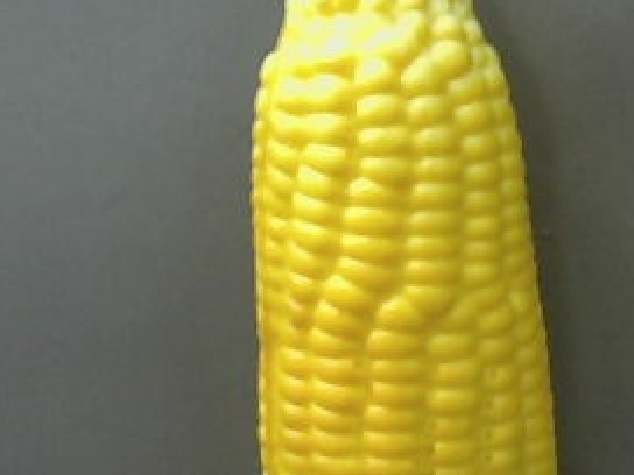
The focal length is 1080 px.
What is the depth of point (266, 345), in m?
0.166
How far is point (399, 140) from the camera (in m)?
0.150
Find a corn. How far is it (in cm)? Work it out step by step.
Location: (406, 403)
Endpoints: (257, 285), (534, 268)
Size in the image = √((534 - 257)² + (285 - 268)²) = 278 px
Physical size ≈ 4.2 cm
Distance from the camera = focal length × physical size / size in the image = 1080 × 4.2 / 278 = 16.3 cm
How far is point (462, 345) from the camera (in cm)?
15.4
